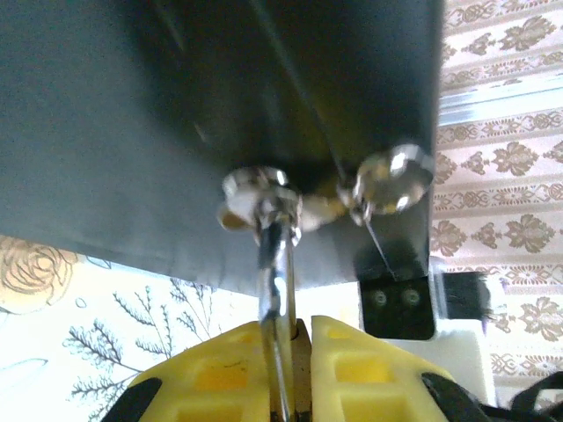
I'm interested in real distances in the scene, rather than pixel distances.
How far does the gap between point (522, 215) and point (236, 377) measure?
2.244 feet

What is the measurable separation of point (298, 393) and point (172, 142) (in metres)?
0.054

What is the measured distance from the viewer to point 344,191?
0.252 ft

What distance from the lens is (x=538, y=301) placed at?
1.824ft

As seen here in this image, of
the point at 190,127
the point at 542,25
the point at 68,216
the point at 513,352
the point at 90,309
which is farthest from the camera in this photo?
the point at 513,352

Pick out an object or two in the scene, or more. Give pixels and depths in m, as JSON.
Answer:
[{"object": "box", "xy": [132, 132], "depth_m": 0.062}]

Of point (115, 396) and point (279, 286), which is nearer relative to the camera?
point (279, 286)

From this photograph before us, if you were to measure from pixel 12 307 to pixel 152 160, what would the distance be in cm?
6.5

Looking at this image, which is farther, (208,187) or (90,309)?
(90,309)

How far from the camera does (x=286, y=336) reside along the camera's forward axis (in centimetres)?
6.3

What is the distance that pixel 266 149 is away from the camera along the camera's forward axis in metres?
0.066

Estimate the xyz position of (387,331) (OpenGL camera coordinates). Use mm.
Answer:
(52, -61, -173)

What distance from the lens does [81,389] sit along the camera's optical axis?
0.358 ft

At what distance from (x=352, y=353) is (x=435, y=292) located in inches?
4.27

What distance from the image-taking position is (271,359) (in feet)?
0.203

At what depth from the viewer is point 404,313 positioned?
0.553 feet

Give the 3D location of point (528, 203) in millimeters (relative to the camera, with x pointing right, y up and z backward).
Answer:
(432, 14, -600)

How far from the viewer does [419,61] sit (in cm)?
4.9
